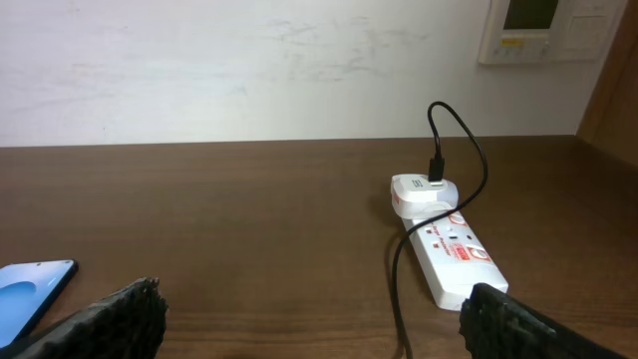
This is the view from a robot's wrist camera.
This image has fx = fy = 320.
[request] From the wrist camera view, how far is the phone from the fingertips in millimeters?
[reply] 349 millimetres.
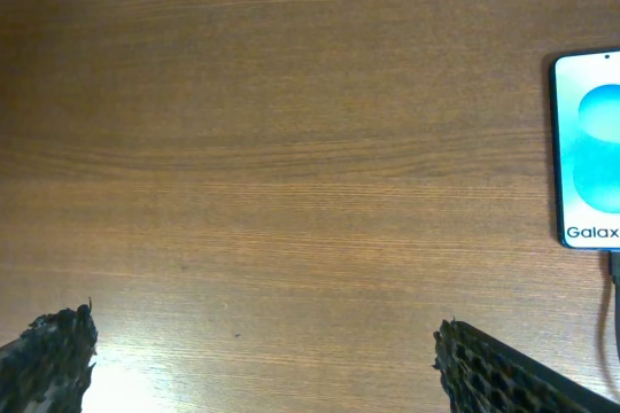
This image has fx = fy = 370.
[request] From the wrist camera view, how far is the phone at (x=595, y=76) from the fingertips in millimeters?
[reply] 359 millimetres.
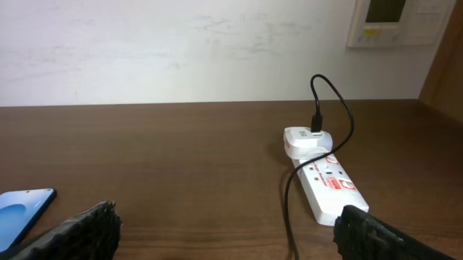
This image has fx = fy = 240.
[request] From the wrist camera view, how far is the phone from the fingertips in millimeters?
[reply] 349 millimetres.
